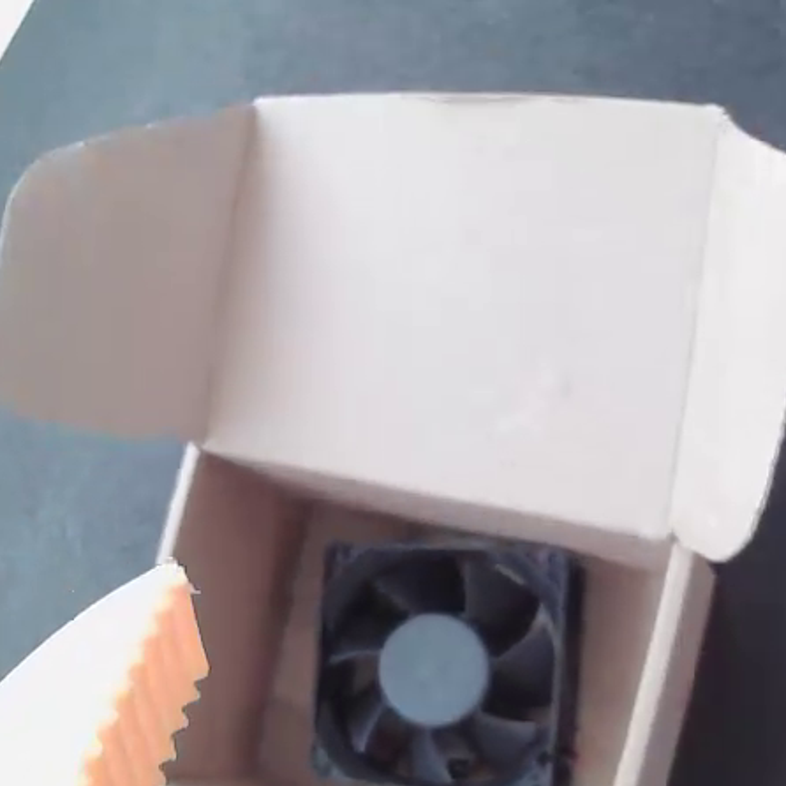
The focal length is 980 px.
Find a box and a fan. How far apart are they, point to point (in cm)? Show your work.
Box: pixel (413, 316), depth ≈ 29.3 cm
Fan: pixel (448, 642), depth ≈ 33.4 cm
Difference in the image plane ≈ 10.8 cm
Depth difference = 33.4 - 29.3 = 4.1 cm
Distance = √(difference in the image plane² + depth difference²) = √(10.8² + 4.1²) = 11.6 cm
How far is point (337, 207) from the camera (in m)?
0.30
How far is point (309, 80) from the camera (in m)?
0.48
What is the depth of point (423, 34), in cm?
47.3
